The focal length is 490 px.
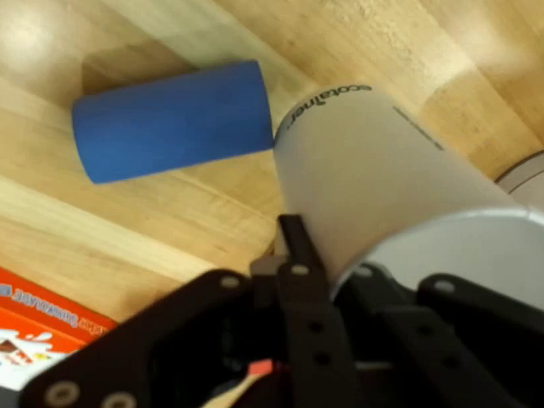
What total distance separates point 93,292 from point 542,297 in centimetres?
24.8

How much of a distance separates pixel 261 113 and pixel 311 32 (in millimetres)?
50

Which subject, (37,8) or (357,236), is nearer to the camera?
(357,236)

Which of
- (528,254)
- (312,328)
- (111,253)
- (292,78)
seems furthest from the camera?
(111,253)

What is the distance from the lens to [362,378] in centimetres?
9.4

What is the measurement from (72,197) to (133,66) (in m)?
0.085

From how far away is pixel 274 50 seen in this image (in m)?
0.207

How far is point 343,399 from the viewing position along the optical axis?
0.077 metres

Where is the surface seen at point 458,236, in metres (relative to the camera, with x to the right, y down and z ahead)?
(0.066, 0.011, 0.182)

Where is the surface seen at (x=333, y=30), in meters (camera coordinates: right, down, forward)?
(0.025, -0.073, 0.206)

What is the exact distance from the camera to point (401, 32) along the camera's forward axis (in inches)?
8.43

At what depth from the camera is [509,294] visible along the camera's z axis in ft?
0.577

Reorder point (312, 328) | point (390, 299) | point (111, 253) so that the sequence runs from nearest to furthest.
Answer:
point (312, 328)
point (390, 299)
point (111, 253)

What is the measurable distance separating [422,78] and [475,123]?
0.049 m

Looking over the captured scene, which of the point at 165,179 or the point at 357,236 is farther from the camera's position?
the point at 165,179

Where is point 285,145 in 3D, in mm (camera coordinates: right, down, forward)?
(5, -22, 184)

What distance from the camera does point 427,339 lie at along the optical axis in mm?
97

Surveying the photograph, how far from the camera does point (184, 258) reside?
30.1cm

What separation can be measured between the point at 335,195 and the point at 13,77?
0.141 m

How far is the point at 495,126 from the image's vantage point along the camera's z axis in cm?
27.0

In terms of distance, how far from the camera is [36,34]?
179 millimetres

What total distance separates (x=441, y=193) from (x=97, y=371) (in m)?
0.094

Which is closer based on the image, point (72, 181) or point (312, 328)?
point (312, 328)
